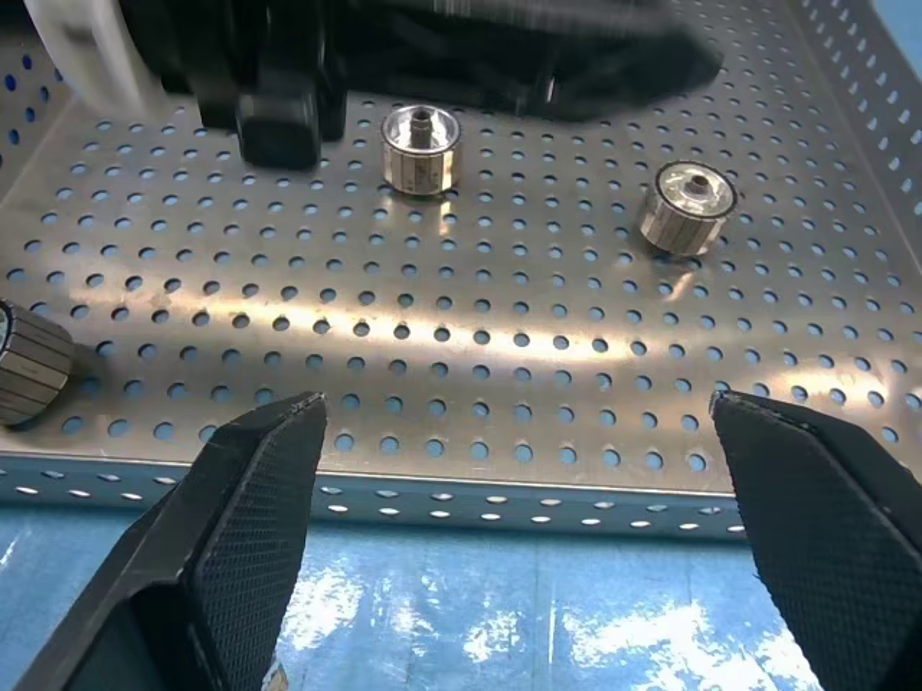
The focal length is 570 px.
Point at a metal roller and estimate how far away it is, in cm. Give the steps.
Location: (689, 205)
Endpoints: (648, 189), (722, 226)
Apparent span = sqrt((722 - 648)**2 + (226 - 189)**2) = 83 px
Real span ~ 3.4 cm
Distance = focal length * real span / apparent span = 570 * 3.4 / 83 = 23.3 cm
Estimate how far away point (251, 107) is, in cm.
10.0
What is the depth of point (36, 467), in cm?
15.6
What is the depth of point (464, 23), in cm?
9.6
